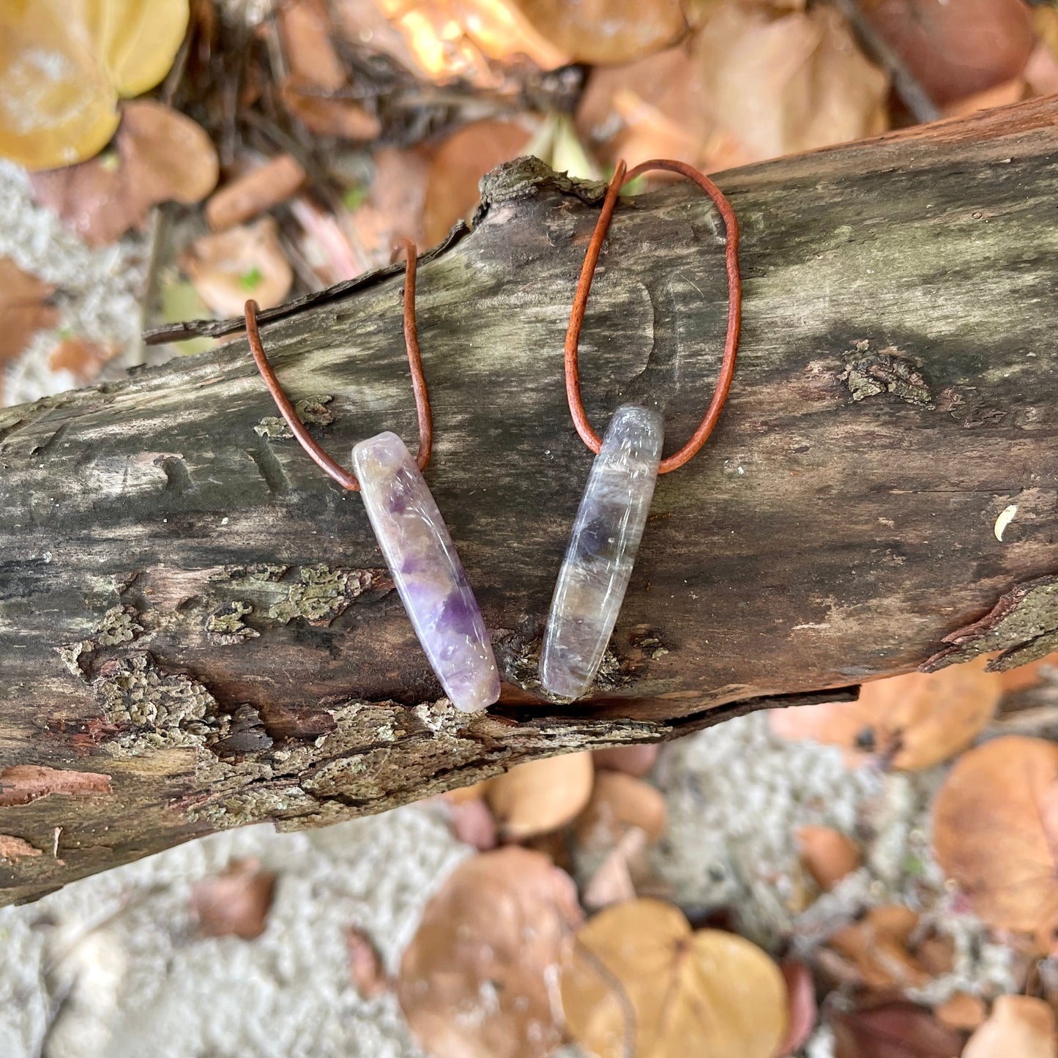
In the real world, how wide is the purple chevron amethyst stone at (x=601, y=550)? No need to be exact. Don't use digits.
eleven millimetres

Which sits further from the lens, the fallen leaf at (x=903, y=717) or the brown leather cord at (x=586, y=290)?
the fallen leaf

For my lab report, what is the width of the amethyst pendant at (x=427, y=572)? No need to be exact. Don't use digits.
eleven millimetres

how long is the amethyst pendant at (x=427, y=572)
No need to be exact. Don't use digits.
forty-seven millimetres

